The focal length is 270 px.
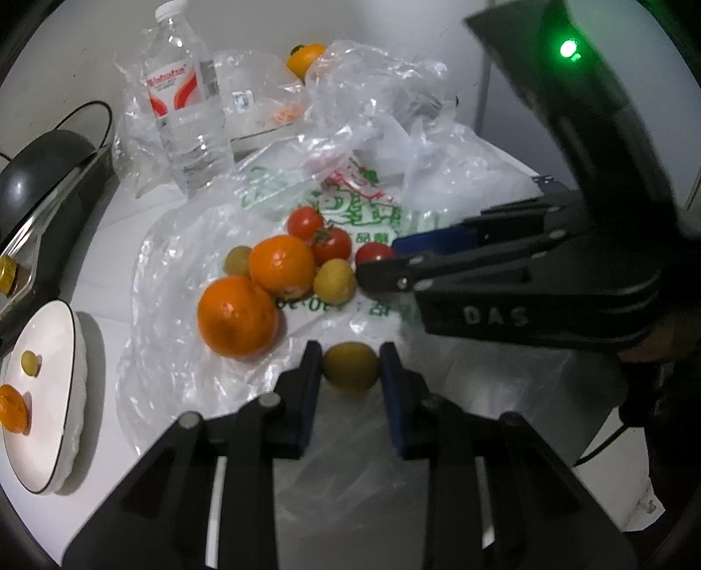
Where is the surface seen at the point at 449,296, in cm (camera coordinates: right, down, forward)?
(2.9, 0.4, 7.3)

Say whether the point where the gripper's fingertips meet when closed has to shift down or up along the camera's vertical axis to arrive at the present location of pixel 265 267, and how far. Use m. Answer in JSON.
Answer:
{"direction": "up", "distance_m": 0.043}

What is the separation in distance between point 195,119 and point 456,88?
74.7cm

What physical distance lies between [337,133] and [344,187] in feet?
0.17

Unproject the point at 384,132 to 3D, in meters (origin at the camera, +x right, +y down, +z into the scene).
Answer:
(0.029, -0.120, 0.189)

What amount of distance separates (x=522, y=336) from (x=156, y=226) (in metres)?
0.18

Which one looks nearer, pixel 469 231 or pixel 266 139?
pixel 469 231

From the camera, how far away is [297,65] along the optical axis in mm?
360

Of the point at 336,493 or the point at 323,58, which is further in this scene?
the point at 323,58

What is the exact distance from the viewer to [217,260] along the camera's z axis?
177 millimetres

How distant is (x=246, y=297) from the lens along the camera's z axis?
0.12 metres

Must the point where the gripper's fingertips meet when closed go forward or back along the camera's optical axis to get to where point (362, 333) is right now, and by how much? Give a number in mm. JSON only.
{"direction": "forward", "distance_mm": 20}

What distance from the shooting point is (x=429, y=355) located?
0.458 feet

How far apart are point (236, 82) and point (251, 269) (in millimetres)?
292

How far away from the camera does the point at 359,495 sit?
0.09m

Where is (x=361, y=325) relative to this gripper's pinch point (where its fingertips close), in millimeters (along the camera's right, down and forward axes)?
(8, -11, 24)

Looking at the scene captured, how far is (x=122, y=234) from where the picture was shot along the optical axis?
23.1 cm

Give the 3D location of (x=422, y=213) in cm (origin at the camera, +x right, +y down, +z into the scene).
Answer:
(6.1, -5.8, 21.2)

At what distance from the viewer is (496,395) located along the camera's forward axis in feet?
0.39

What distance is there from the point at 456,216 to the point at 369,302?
111 millimetres

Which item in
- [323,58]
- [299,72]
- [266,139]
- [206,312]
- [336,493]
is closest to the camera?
[336,493]

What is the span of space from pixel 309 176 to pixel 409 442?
193 mm

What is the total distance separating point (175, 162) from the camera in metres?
0.20

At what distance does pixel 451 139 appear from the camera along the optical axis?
0.21 meters

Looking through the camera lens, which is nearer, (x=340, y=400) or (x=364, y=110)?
(x=340, y=400)

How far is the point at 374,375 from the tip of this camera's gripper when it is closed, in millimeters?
24

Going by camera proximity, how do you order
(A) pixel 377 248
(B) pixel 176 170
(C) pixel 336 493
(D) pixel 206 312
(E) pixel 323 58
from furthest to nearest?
(B) pixel 176 170 > (E) pixel 323 58 > (A) pixel 377 248 > (D) pixel 206 312 > (C) pixel 336 493
